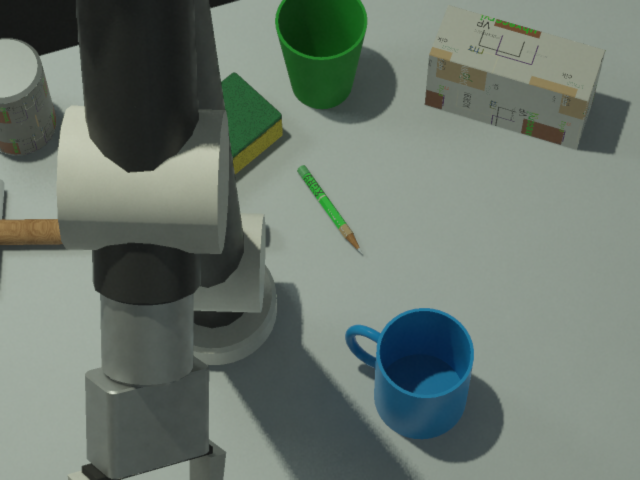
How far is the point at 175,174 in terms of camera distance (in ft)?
3.57

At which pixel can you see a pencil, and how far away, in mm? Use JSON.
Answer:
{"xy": [328, 206], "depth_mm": 1785}

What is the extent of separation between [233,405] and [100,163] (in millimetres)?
647

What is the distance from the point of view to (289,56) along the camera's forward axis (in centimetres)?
176.1

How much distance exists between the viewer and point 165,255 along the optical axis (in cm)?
111.7

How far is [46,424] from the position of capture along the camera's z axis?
1694 millimetres

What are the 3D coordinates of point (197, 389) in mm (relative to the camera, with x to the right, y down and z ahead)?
(-80, 98, 1182)

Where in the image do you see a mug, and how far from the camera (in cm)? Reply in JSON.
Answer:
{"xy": [418, 367], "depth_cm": 171.3}

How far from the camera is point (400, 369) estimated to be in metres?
1.71

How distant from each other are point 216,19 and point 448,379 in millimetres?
470

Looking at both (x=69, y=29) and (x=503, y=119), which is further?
(x=69, y=29)

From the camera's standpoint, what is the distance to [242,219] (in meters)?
1.63

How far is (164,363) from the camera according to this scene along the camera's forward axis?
3.765 feet

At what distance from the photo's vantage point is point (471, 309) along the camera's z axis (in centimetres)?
174.4

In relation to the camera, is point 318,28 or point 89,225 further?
point 318,28

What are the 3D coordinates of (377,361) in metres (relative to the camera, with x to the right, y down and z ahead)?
(0.051, 0.108, 1.608)

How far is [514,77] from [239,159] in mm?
283

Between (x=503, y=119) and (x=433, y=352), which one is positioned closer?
(x=433, y=352)

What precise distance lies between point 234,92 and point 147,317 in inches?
27.73
